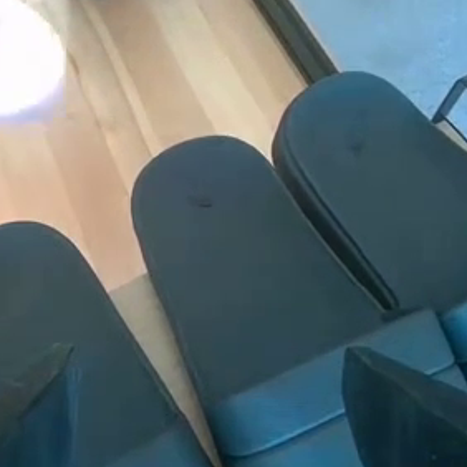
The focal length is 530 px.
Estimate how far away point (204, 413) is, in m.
0.204
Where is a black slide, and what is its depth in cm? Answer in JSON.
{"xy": [267, 305], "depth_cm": 22.8}
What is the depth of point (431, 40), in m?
1.722
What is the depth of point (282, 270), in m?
0.234
